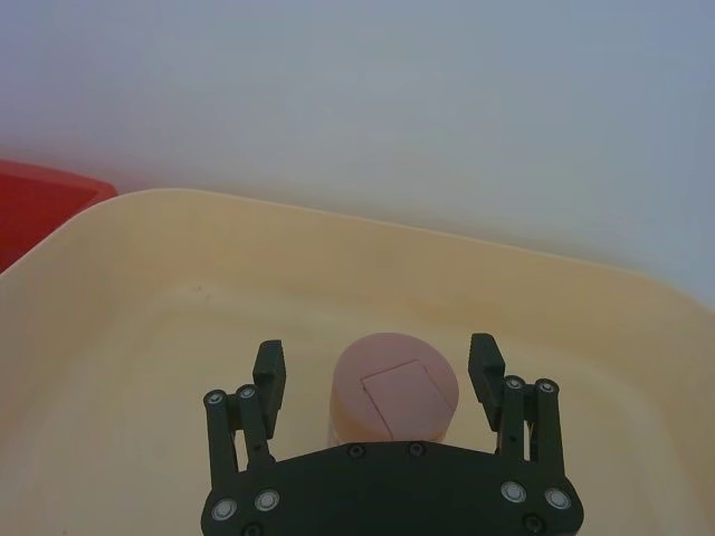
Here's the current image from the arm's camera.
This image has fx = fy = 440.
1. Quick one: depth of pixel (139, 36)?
~0.252 m
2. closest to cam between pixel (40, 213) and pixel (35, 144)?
pixel (40, 213)
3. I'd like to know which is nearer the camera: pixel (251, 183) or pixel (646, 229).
pixel (646, 229)
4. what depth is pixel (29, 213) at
~0.284 m
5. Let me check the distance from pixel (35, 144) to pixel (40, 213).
~0.080 m
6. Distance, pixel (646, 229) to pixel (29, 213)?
~0.376 m
